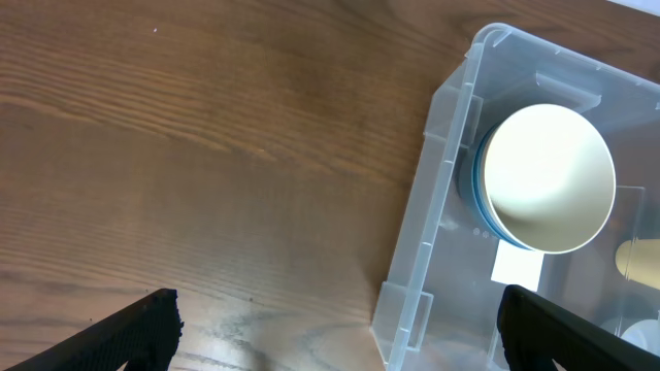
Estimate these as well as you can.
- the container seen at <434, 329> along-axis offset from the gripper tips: 25 cm
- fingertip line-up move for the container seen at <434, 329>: 14 cm right and 30 cm down
